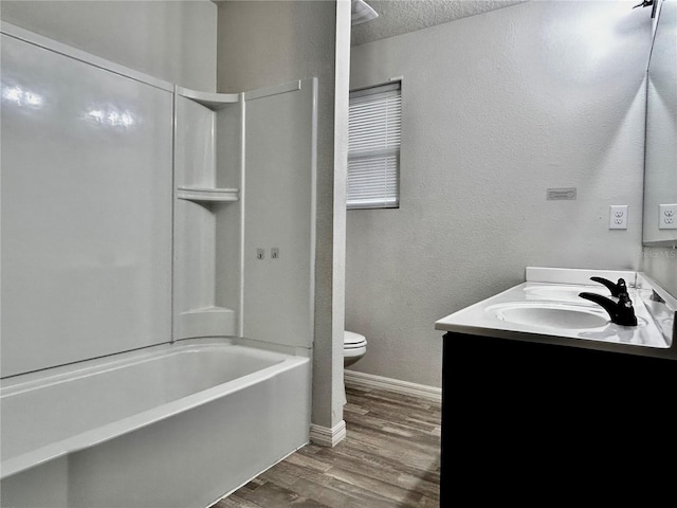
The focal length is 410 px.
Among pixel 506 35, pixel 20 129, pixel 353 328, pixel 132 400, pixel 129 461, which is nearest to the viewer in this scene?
pixel 129 461

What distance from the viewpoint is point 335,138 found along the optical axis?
2.12 m

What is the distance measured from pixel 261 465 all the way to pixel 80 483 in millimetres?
800

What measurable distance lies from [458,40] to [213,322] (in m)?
2.36

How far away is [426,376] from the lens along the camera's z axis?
280 centimetres

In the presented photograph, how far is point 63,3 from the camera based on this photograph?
6.27 feet

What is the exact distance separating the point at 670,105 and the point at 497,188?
1.08 metres

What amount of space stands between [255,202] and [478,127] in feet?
4.83

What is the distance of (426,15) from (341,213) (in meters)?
1.50

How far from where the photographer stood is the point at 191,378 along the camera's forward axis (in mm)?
2322

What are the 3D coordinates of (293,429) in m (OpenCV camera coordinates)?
(-0.22, 0.87, 2.05)

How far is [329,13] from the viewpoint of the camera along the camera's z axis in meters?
2.13

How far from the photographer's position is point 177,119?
234cm

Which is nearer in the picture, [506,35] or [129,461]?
[129,461]

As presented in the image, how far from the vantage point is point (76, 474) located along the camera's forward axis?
121 cm

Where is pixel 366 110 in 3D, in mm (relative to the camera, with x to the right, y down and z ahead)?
(209, -1068, 3084)

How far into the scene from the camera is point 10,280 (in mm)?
1657

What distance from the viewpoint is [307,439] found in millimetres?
2148

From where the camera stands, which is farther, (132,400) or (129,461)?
(132,400)

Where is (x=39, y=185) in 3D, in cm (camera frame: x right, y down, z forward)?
(-125, -29, 174)

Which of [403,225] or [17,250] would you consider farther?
[403,225]

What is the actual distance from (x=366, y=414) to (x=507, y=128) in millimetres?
1945

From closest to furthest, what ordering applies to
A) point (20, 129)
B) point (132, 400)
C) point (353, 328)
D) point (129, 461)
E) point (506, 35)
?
point (129, 461), point (20, 129), point (132, 400), point (506, 35), point (353, 328)
